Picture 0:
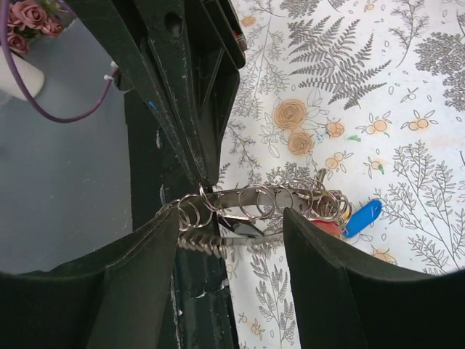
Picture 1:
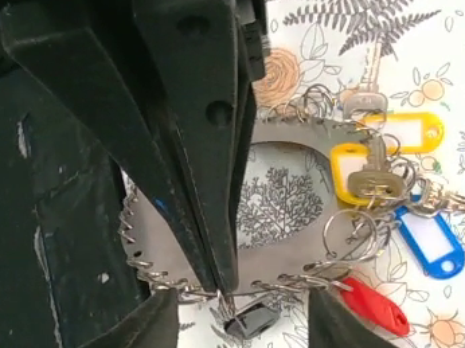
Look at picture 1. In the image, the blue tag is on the right.
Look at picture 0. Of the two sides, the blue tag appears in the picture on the right.
